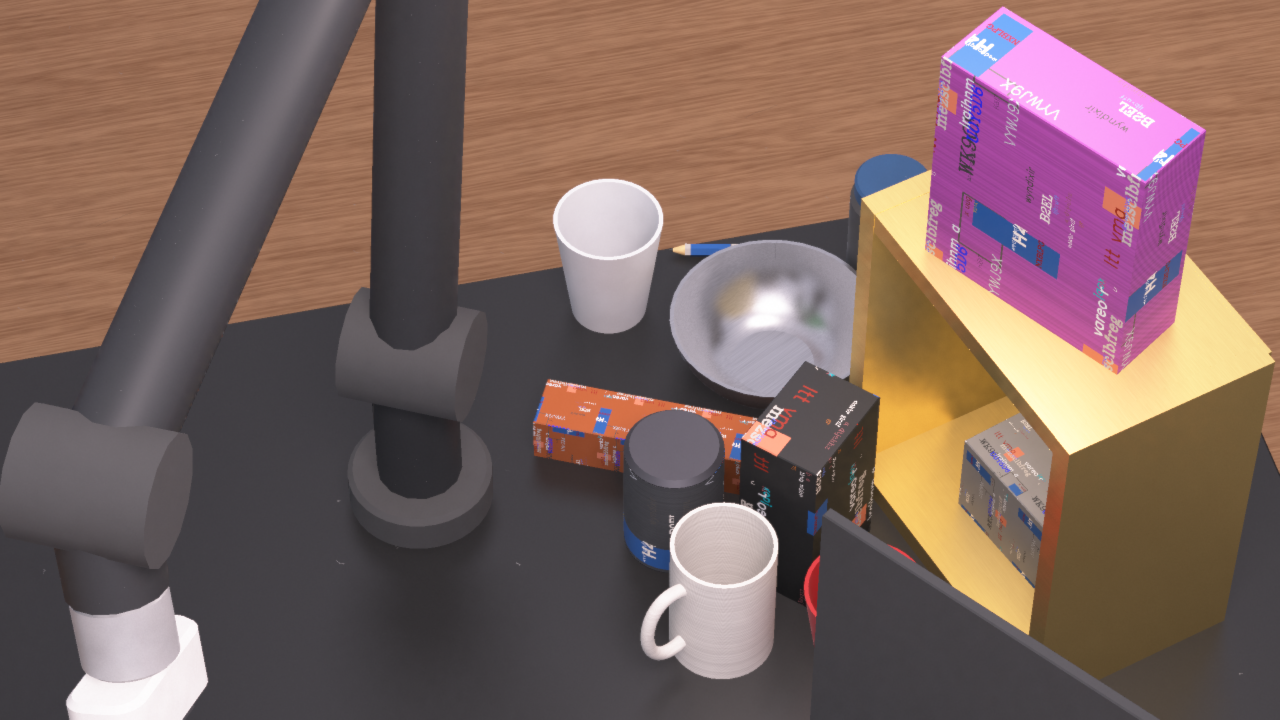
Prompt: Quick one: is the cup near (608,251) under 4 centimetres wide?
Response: no

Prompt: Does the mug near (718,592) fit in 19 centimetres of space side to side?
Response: yes

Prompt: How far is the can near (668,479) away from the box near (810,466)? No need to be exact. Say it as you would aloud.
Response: eleven centimetres

